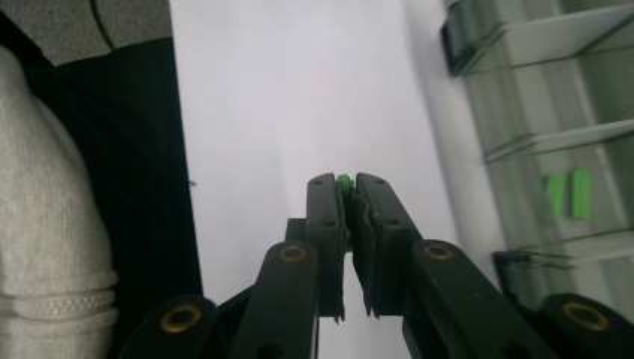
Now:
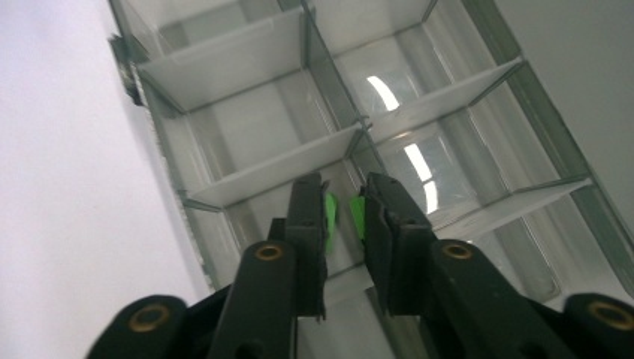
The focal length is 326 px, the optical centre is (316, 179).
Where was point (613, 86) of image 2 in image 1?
out of view
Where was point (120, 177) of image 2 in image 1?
[400, 116]
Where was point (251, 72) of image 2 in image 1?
[540, 51]
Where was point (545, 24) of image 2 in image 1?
out of view
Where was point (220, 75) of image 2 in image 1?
[525, 48]
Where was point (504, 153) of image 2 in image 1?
out of view
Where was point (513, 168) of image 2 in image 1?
out of view
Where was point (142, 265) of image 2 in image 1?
[412, 193]
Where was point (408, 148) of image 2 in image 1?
out of view
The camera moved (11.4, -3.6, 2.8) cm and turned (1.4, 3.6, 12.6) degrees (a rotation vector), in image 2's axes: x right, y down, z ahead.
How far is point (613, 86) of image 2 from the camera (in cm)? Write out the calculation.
Same point in image 1: out of view, so can't triangulate
Depth by eye ~ 15.8 cm
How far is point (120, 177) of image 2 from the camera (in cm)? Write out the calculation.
Same point in image 1: (400, 116)
Lens distortion: small
Without the rotation = (400, 116) rotated by (-1.4, -3.6, -12.6) degrees = (364, 111)
Parallax in x = 364 - 120 = 244 px
Pixels from centre = 364 - 316 = 48 px
Depth = (focal length * move right - pixels from centre * move ahead) / parallax = (326 * 11.4 - 48 * 2.8) / 244 = (3716.4 - 134.4) / 244 = 3582 / 244 = 14.7 cm
